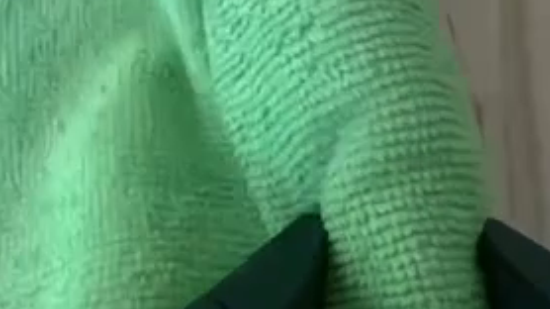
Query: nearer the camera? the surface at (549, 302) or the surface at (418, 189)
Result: The surface at (549, 302) is nearer.
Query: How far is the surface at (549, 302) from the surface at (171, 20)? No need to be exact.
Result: Around 98 mm, point to point.
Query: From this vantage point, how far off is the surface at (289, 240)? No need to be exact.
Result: 93 mm.
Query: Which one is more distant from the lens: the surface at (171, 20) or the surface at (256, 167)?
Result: Farther: the surface at (171, 20)
